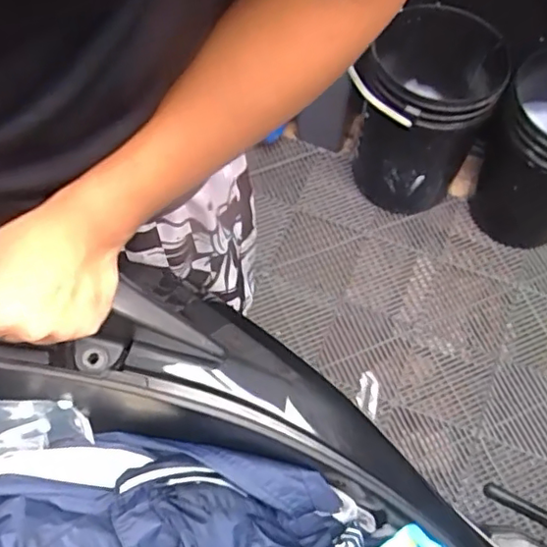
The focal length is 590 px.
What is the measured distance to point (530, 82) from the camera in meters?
1.25

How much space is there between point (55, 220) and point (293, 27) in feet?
0.68

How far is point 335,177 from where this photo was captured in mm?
1597

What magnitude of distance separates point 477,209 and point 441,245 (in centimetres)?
12.5

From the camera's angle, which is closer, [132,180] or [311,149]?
[132,180]

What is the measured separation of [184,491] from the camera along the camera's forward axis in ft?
1.63

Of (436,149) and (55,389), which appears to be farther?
(436,149)

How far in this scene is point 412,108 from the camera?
1.24m

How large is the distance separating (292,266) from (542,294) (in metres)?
0.63

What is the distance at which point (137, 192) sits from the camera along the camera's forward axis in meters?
0.42

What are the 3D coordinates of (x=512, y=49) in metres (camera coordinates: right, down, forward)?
(0.494, -0.458, 1.252)

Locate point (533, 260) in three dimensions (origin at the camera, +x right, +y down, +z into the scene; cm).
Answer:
(67.5, -3.2, 151.0)

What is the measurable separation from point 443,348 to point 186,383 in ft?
3.32

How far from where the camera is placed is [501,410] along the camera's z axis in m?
1.32

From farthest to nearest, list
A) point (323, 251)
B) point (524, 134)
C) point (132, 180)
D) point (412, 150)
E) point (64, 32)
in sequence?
1. point (323, 251)
2. point (412, 150)
3. point (524, 134)
4. point (132, 180)
5. point (64, 32)

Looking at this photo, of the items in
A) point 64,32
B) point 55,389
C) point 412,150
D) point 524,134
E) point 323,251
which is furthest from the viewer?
point 323,251

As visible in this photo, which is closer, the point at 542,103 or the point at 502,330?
the point at 542,103

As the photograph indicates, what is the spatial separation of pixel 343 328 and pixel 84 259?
3.419 feet

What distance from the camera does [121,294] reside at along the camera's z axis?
478mm

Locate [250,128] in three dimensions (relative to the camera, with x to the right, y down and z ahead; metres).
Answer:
(-0.013, -0.089, 0.383)

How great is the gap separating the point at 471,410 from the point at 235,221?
0.94 meters

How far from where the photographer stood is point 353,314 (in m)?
1.44

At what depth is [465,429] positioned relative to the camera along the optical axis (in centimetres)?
129.5
